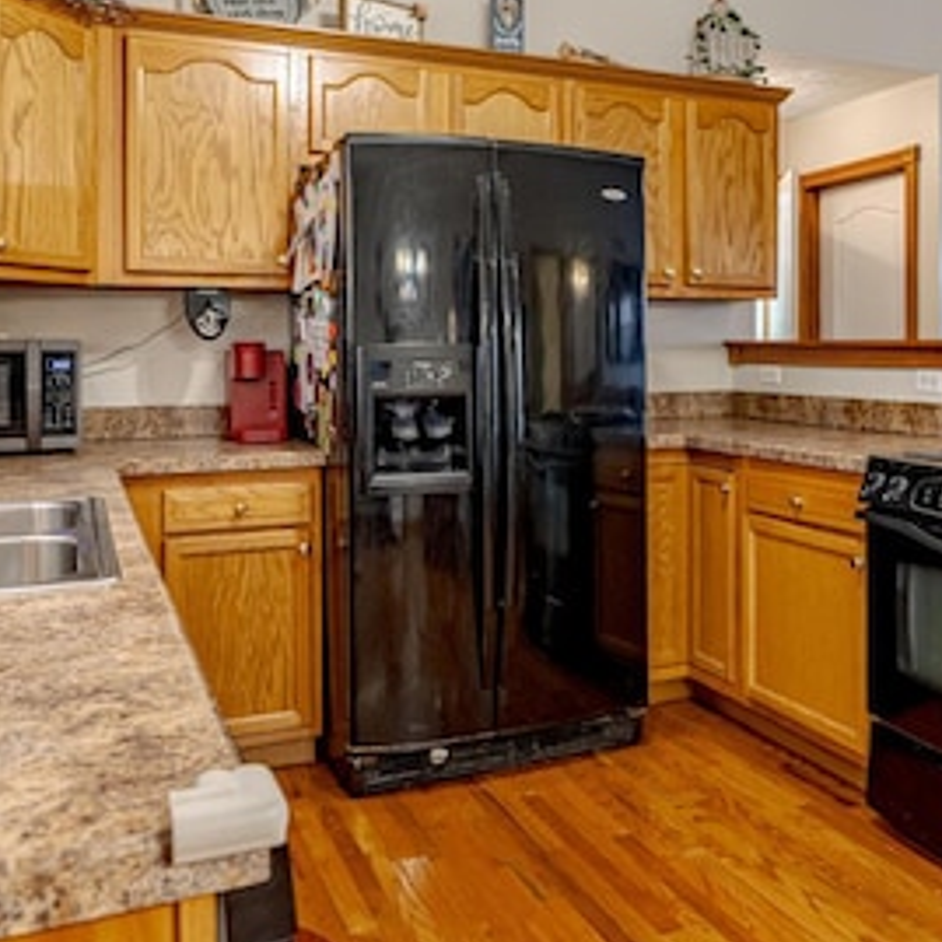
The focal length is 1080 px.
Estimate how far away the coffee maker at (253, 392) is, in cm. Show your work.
Endpoints: (257, 341), (256, 444)
Actual size ~ 31.2 cm
Apparent size = sqrt((257 - 256)**2 + (444 - 341)**2) = 103 px
Distance from the camera = focal length * actual size / apparent size = 1080 * 31.2 / 103 = 327.1 cm
